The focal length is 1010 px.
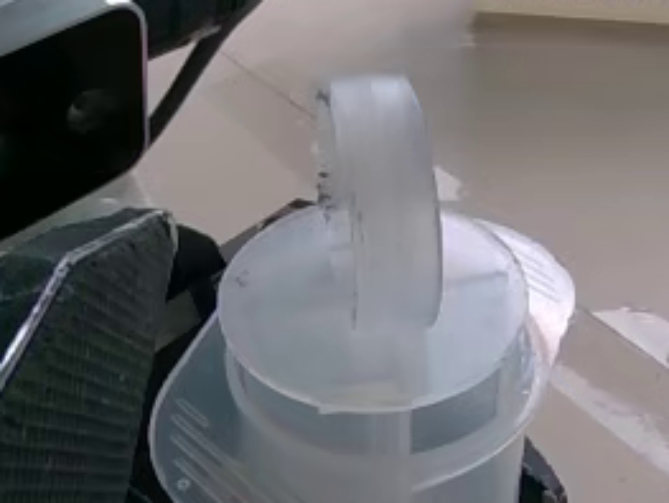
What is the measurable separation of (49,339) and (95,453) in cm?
1.3

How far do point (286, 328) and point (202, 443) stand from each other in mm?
23

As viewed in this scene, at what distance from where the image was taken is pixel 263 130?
0.53 metres

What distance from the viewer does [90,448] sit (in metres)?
0.08

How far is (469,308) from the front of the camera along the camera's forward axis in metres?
0.12

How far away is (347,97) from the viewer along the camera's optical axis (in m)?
0.11

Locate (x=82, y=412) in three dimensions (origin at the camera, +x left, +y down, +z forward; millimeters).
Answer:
(19, 12, 80)

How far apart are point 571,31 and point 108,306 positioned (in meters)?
0.48

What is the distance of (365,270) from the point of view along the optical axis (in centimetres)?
11.7

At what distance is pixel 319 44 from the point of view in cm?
57.1

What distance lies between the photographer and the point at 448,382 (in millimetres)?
117

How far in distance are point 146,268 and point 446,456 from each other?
1.81 inches

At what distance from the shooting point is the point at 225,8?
0.20 meters

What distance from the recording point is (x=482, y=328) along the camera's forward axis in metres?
0.12

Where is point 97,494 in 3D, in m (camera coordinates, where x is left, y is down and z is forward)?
(0.019, 0.019, 0.083)

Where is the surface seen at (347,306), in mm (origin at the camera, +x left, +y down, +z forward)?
(-2, 6, 121)

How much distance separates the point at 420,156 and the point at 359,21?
18.94 inches

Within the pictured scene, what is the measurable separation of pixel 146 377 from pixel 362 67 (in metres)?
0.46
